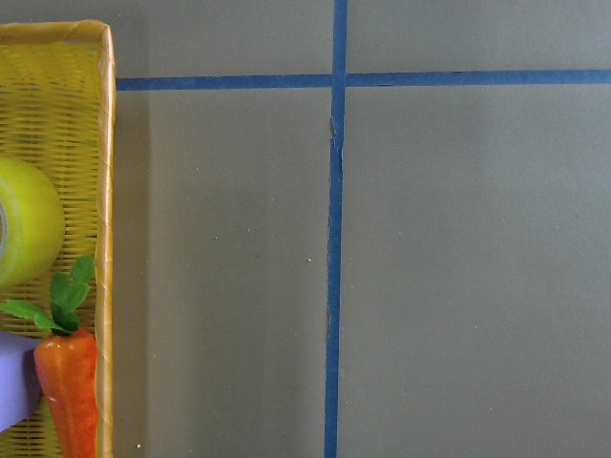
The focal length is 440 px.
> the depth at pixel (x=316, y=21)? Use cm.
34.4 cm.
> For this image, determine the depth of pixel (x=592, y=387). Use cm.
33.0 cm.
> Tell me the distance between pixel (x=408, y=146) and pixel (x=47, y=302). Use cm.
31.7 cm.
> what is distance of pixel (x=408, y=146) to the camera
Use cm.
34.0 cm.
